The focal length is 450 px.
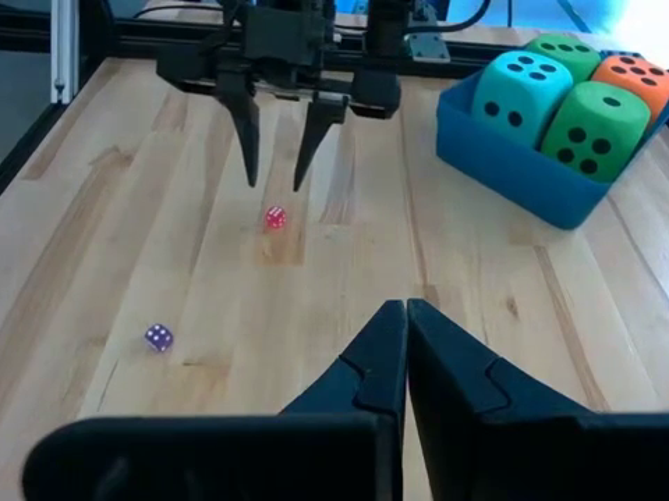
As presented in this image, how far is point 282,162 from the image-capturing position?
0.473m

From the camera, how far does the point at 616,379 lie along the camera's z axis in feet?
1.043

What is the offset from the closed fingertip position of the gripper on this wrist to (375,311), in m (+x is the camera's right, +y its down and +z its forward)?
(0.013, 0.029, 0.246)

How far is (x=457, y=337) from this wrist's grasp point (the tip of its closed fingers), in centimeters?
2.6

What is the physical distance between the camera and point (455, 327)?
87 millimetres

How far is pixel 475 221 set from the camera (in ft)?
1.385

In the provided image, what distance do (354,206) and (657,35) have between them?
3633mm

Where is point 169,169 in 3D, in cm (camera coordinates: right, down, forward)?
(-16.1, -8.0, 45.9)

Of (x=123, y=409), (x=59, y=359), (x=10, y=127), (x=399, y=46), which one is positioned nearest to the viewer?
(x=123, y=409)

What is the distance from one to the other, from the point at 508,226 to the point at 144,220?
0.331m

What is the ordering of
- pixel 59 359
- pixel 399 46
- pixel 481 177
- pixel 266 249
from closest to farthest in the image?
pixel 59 359 < pixel 266 249 < pixel 481 177 < pixel 399 46

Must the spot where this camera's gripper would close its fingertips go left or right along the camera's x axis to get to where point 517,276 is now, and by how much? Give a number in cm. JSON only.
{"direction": "right", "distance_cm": 13.9}

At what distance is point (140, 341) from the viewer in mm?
332

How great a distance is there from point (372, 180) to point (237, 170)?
135mm

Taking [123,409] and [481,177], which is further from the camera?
[481,177]

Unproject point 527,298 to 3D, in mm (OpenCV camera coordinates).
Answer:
(160, 40, 364)

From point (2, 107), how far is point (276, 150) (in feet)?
1.013

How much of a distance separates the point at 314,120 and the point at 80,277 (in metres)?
0.220

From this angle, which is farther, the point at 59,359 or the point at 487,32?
the point at 487,32

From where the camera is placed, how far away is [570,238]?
410mm

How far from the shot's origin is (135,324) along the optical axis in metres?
0.342

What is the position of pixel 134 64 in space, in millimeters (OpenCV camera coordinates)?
(-252, -236, 592)

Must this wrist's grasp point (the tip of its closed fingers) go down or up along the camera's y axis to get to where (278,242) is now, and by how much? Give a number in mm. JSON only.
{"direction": "up", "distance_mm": 25}

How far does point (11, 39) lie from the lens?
23.34 inches

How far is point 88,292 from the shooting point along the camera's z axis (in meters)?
0.359

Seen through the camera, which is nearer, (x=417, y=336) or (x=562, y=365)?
(x=417, y=336)

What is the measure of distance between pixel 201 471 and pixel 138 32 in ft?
2.289
